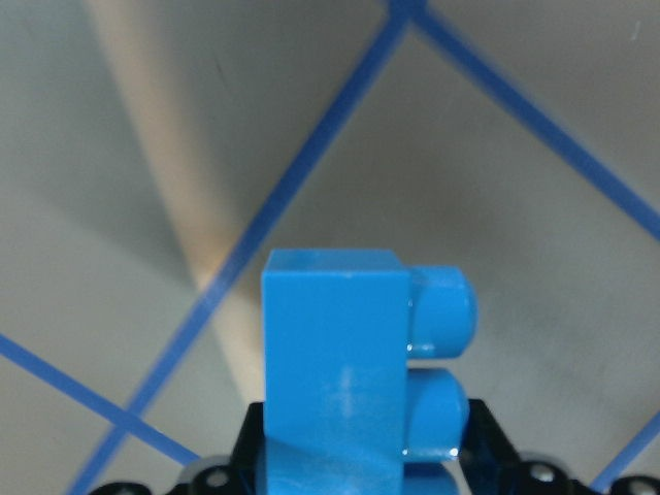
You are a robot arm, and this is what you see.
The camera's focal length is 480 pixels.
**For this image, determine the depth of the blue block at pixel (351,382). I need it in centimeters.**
13.1 centimeters or so.

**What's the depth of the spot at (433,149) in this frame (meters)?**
Its depth is about 0.225 meters.

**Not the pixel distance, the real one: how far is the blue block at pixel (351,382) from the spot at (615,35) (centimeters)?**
Roughly 19.9 centimeters.

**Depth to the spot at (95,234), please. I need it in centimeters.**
The depth is 23.1 centimeters.

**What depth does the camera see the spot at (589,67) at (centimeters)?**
About 21.8 centimeters from the camera.

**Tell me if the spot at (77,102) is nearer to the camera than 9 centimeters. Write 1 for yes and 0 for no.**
0

